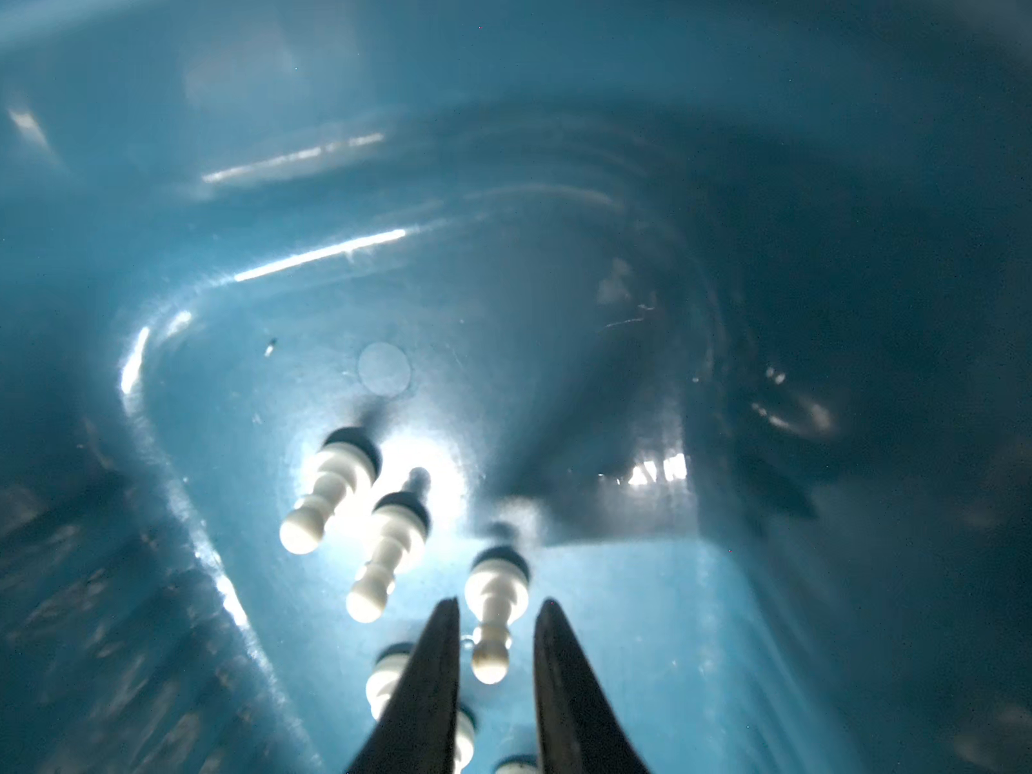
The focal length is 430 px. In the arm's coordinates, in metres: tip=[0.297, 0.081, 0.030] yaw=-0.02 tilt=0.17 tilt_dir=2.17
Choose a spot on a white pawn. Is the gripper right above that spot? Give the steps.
White pawn: pixel (496, 589)
Going straight down, the gripper lands at: (498, 583)
Gap right in the picture ~ -0.001 m
Gap up in the picture ~ -0.003 m
Picture right, in the arm's axes = (cos(yaw), sin(yaw)) = (cos(-0.02), sin(-0.02)) = (1.000, -0.020)
Picture up, in the arm's axes = (-sin(yaw), cos(yaw)) = (0.020, 1.000)
Move = gap right * picture right + gap up * picture up = -0.001 * (1.000, -0.020) + (-0.003) * (0.020, 1.000) = (-0.001, -0.003) m
New position = tip + move = (0.297, 0.081) + (-0.001, -0.003) = (0.296, 0.078) m
Distance to move = sqrt((-0.001)**2 + (-0.003)**2) = 0.003 m
Lined up (within 0.02 m)? 0.003 < 0.02, so yes
